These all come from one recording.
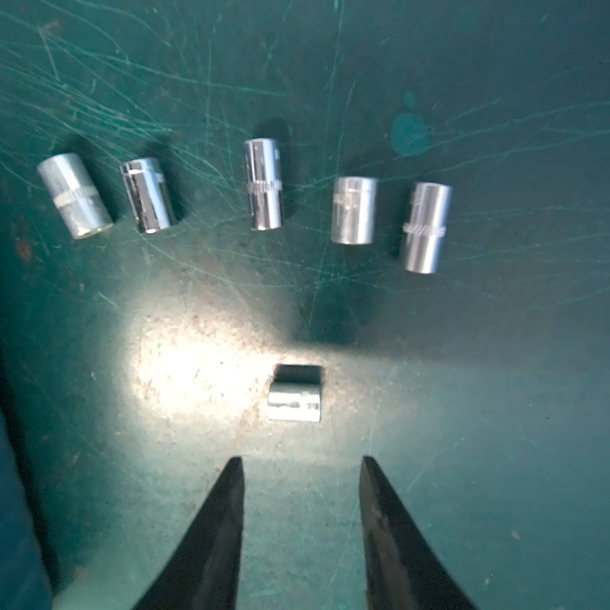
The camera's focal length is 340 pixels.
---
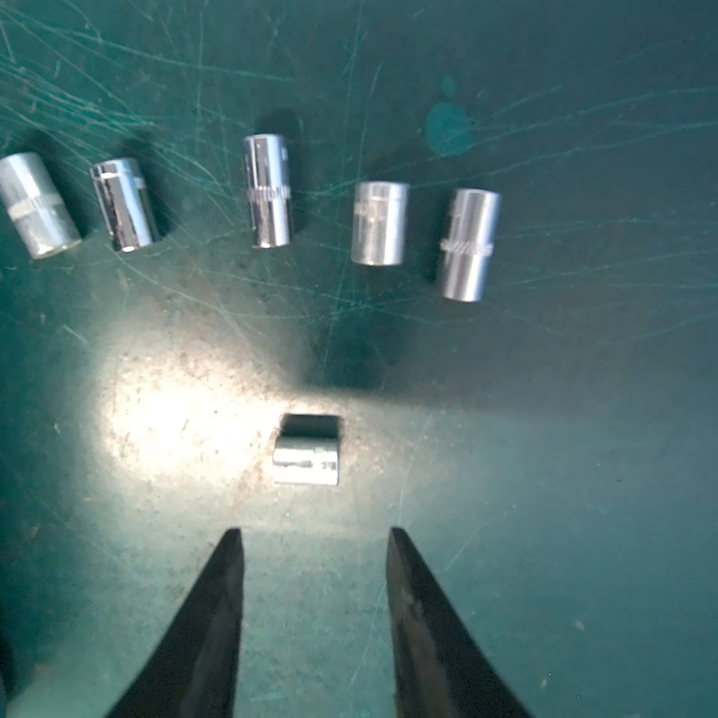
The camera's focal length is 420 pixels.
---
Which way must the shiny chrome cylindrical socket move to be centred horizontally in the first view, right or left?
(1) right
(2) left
1
